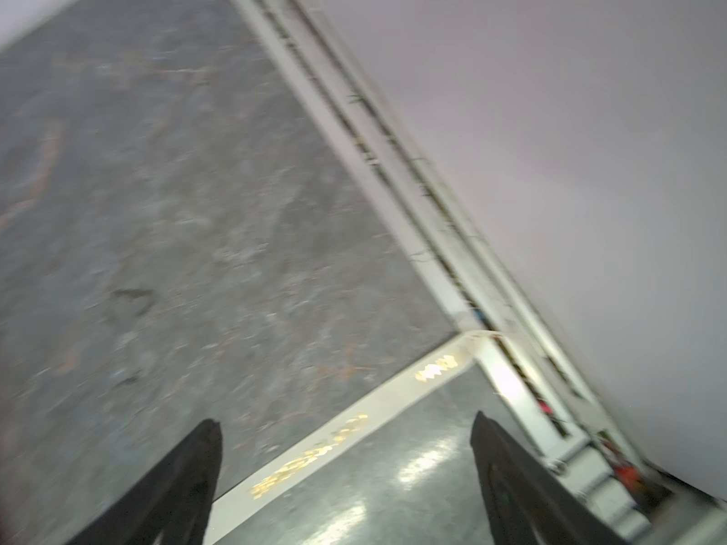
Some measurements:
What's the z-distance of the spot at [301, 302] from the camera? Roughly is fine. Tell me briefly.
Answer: It's about 11 inches away.
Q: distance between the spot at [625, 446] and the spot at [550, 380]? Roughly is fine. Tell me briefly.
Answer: roughly 4 inches
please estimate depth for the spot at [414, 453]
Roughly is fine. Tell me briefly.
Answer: About 10 inches from the camera.
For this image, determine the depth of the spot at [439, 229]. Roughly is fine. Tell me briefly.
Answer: About 12 inches.
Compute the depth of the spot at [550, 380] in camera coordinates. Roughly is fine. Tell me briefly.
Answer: Roughly 12 inches.
